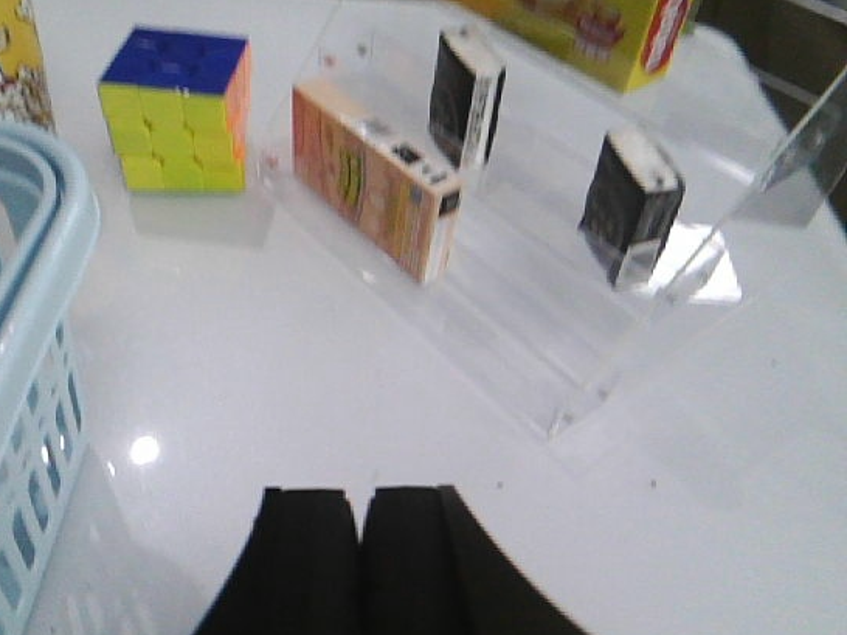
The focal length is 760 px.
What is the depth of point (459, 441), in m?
0.450
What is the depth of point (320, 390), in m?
0.468
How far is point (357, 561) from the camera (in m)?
0.100
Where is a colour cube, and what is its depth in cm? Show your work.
Position in the image: (172, 86)
Edge pixels: (169, 190), (176, 31)
Size in pixels = sqrt((176 - 169)^2 + (190 - 31)^2) = 159 px
True size: about 11.5 cm
Depth = focal length * true size / size in pixels = 760 * 11.5 / 159 = 55.0 cm
